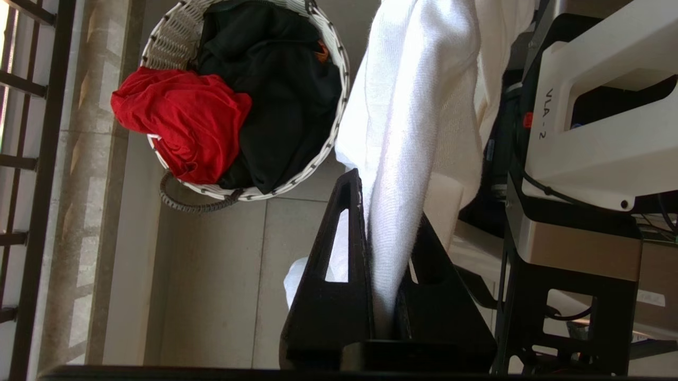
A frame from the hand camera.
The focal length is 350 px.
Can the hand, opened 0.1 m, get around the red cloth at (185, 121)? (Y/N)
N.
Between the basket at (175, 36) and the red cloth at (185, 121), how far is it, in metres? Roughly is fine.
About 0.20 m apart.
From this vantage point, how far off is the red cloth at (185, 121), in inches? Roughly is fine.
Depth: 22 in.
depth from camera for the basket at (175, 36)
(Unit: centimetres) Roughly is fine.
About 64 cm from the camera.
